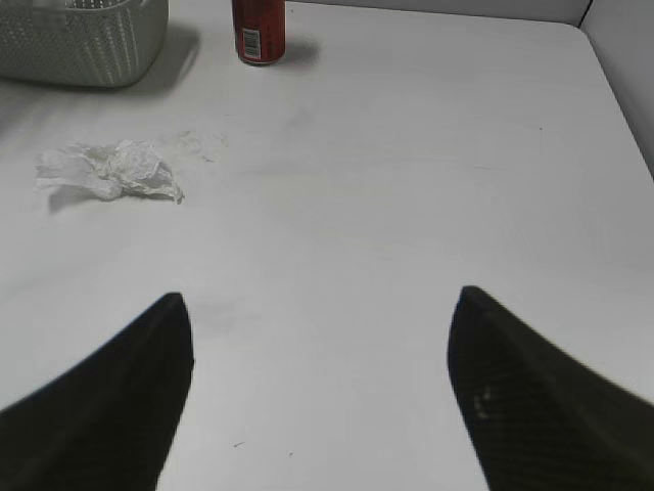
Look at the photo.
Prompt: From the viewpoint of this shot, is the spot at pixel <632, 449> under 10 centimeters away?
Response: Yes.

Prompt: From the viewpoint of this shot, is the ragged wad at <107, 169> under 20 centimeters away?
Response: No.

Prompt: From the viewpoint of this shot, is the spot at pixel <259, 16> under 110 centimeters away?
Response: Yes.

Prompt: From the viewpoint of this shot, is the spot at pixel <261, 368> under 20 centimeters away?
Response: No.

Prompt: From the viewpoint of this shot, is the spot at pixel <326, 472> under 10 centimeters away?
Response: No.

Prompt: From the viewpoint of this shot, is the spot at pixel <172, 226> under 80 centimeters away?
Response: Yes.

